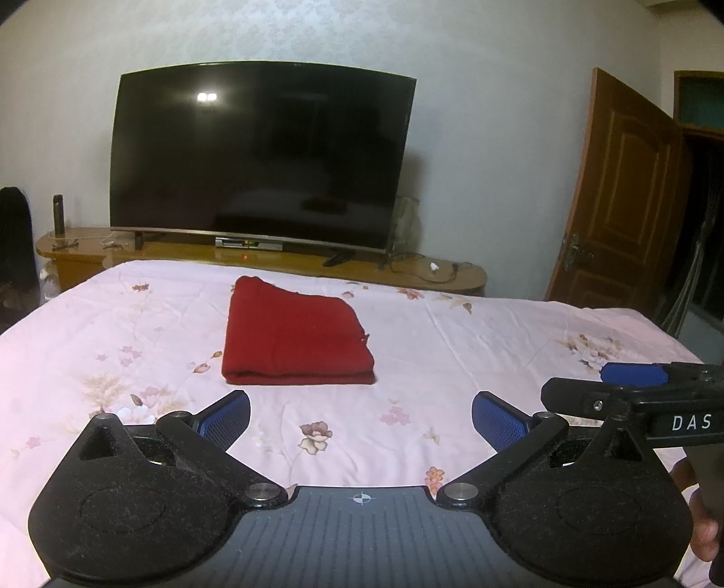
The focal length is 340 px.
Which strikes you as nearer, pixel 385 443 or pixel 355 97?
pixel 385 443

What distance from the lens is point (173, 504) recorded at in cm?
5.1

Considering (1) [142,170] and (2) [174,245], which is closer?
(1) [142,170]

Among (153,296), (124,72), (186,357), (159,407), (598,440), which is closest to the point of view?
(598,440)

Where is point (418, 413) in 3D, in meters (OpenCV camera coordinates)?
(0.092, 0.153, 0.501)

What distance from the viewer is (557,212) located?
5.062 ft

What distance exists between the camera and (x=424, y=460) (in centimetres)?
41.6

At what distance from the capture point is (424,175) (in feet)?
4.762

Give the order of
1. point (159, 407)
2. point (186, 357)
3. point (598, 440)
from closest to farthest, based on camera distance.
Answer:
point (598, 440)
point (159, 407)
point (186, 357)

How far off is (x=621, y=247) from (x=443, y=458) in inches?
70.32

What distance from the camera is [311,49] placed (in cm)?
114.2

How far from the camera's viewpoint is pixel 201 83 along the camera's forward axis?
0.956 meters

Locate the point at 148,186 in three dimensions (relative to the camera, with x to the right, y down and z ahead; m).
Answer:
(-0.862, -0.524, 1.116)

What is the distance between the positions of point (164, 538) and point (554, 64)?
2058mm

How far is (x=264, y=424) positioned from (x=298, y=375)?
0.103m

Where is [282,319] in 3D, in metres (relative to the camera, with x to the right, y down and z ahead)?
(-0.134, 0.008, 0.582)

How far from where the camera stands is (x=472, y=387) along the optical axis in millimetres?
581

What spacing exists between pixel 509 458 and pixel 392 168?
126.2cm

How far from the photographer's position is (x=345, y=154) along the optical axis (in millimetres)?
1154

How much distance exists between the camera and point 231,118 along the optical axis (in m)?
1.043

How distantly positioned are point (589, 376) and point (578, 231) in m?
1.123

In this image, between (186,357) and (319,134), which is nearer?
(186,357)

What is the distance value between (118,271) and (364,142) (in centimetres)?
93.8
